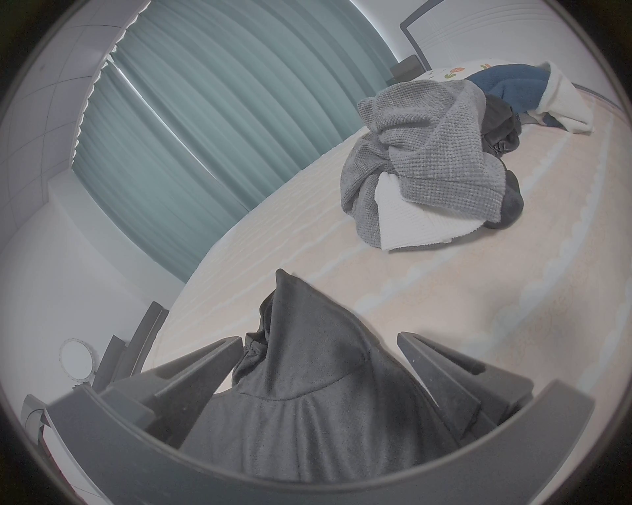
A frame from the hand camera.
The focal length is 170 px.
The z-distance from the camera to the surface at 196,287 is 711 millimeters.
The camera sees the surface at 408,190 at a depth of 125 millimeters.
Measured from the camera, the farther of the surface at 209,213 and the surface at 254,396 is the surface at 209,213.
